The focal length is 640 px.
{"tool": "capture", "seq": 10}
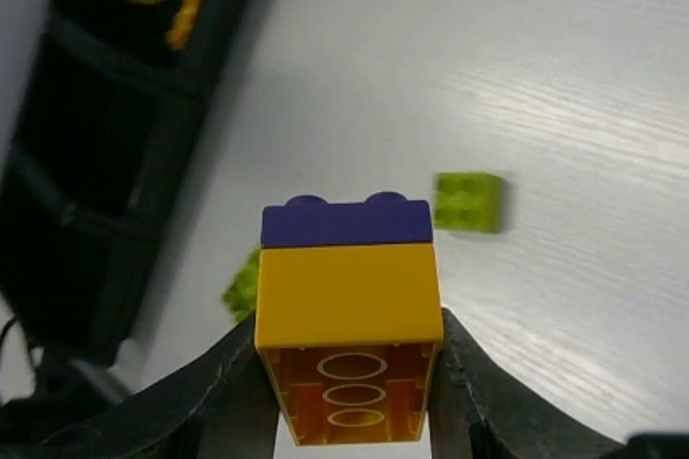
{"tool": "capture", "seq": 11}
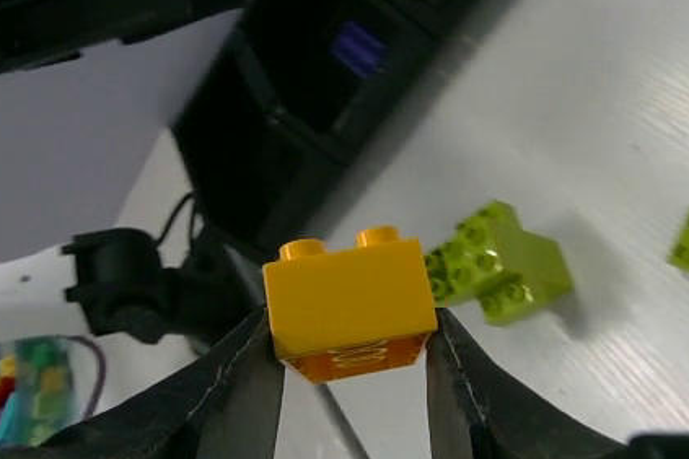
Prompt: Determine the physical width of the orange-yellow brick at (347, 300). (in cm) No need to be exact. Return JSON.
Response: {"answer_cm": 3}

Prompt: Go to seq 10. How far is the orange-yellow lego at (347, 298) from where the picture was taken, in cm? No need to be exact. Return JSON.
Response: {"answer_cm": 11}

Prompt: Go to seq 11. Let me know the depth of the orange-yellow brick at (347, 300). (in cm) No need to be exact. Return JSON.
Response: {"answer_cm": 12}

